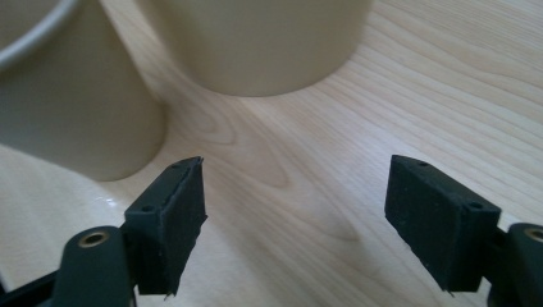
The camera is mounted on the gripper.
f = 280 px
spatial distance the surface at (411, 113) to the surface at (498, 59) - 6.6 centimeters
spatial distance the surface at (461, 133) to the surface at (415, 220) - 8.8 centimeters
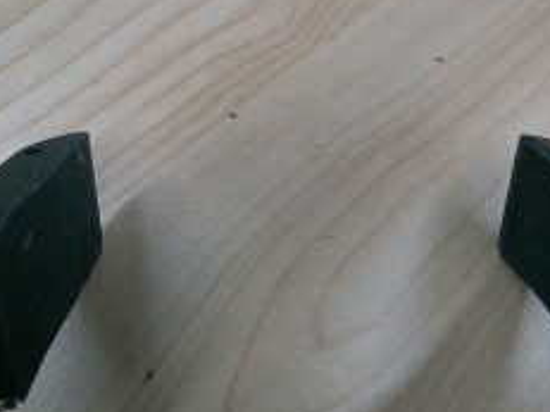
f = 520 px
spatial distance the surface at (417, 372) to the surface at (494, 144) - 5.1 centimeters
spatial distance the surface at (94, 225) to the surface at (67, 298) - 1.6 centimeters
